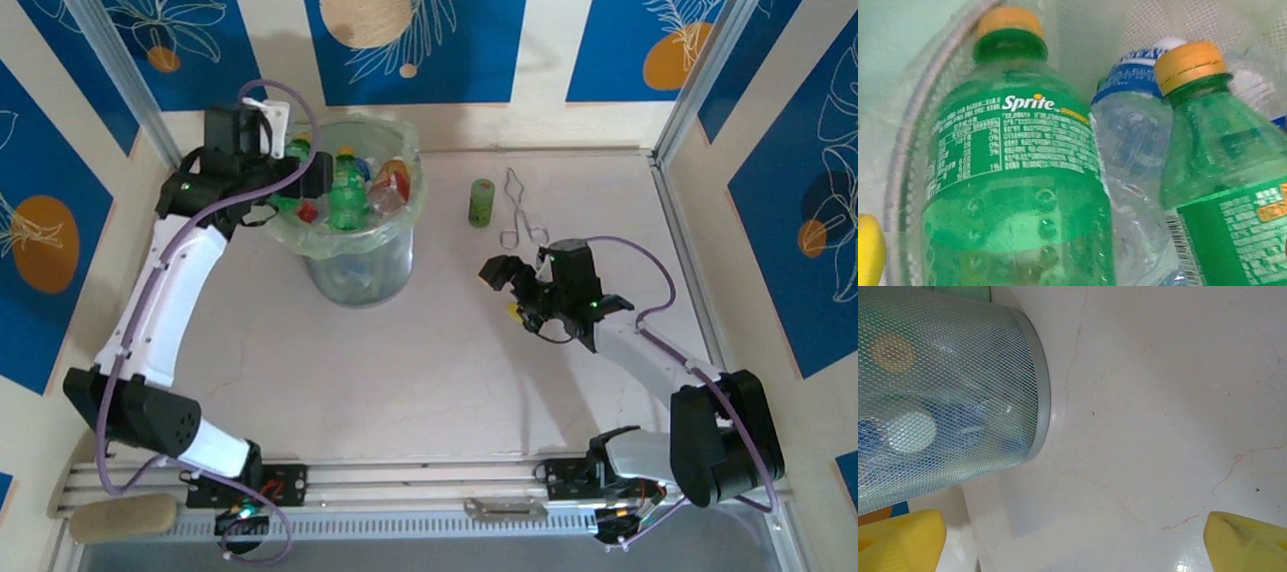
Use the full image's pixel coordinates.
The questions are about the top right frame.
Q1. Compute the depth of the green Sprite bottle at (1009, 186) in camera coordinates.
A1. about 12.1 cm

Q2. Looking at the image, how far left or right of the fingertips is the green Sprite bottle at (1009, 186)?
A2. 2.2 cm left

